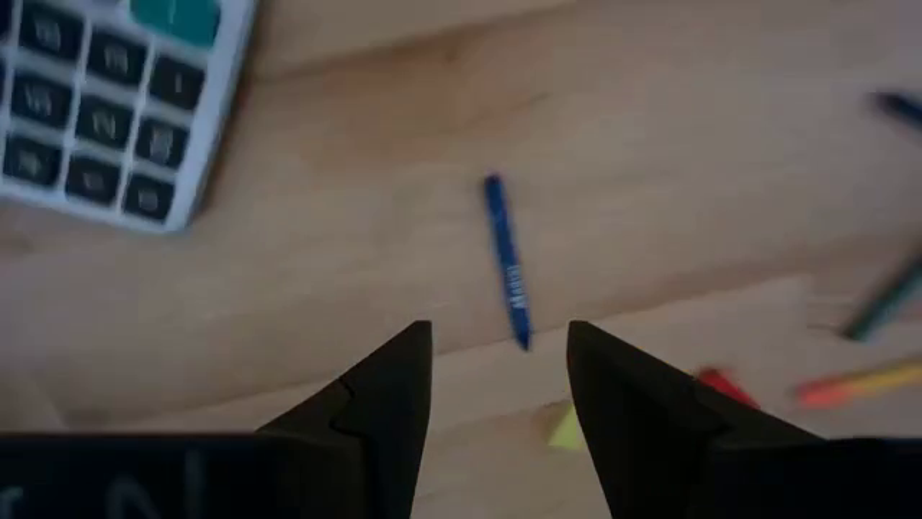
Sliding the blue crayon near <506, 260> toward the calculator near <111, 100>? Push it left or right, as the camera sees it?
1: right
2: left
2
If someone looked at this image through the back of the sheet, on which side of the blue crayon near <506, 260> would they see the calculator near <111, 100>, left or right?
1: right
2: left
1
